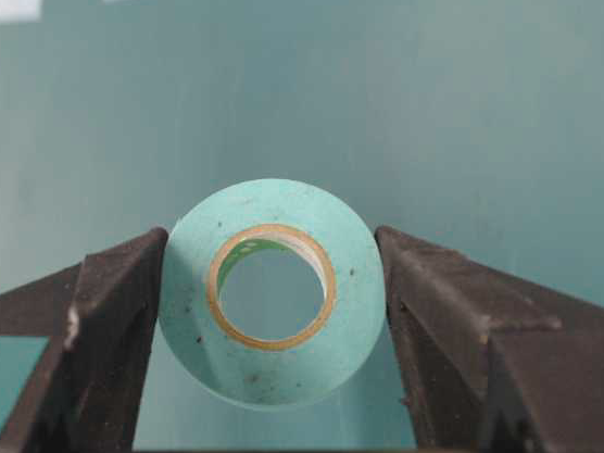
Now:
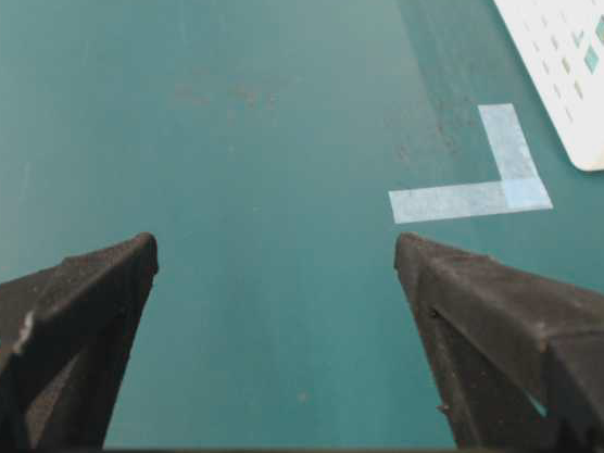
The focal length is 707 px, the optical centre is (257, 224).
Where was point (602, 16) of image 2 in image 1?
out of view
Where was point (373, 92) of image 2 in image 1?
out of view
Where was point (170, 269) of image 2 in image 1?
out of view
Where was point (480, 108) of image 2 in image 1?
out of view
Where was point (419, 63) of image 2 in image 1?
out of view
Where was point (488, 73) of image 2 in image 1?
out of view
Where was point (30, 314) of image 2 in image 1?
on the gripper
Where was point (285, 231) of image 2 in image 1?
out of view
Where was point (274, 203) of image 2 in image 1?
out of view
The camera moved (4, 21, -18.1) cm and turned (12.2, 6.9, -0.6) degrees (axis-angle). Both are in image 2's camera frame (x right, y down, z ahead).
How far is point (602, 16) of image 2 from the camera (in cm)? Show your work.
In image 1: out of view, so can't triangulate
Depth ≈ 29.7 cm
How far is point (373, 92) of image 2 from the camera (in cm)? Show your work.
In image 1: out of view, so can't triangulate
Depth ≈ 36.3 cm
